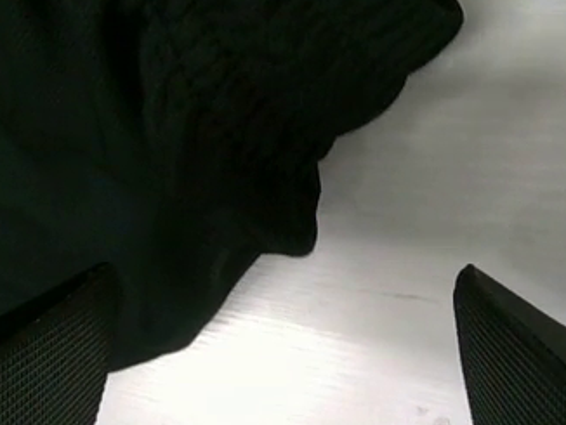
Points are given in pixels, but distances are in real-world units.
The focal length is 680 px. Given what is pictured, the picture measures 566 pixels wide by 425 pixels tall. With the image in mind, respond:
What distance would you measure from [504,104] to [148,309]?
11.7 cm

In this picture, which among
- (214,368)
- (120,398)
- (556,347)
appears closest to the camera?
(556,347)

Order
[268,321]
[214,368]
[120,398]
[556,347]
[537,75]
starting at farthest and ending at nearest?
1. [120,398]
2. [214,368]
3. [268,321]
4. [537,75]
5. [556,347]

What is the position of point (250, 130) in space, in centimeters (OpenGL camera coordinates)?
(-0.6, 1.7, -13.9)

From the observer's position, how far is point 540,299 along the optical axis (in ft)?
0.554

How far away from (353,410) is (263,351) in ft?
0.123

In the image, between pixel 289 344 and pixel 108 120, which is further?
pixel 289 344

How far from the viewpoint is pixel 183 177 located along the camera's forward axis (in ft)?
0.472

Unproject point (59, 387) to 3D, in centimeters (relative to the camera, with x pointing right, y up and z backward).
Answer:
(-3.7, -2.9, -11.6)

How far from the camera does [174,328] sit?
20.8 centimetres

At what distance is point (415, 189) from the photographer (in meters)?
0.165

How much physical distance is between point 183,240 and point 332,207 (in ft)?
0.135

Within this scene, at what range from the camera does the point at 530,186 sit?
0.492 ft

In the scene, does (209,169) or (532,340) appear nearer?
(532,340)

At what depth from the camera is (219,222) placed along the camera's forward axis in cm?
15.2

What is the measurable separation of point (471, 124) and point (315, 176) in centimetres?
3.7

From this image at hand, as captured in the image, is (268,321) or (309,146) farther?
(268,321)

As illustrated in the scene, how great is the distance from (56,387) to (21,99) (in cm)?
8.5

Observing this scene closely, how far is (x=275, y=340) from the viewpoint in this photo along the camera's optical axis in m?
0.230

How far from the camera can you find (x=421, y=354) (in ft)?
0.663

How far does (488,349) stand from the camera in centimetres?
11.9

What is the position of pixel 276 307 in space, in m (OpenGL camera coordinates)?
(-0.002, -0.031, -0.219)

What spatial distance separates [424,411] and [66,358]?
136 mm
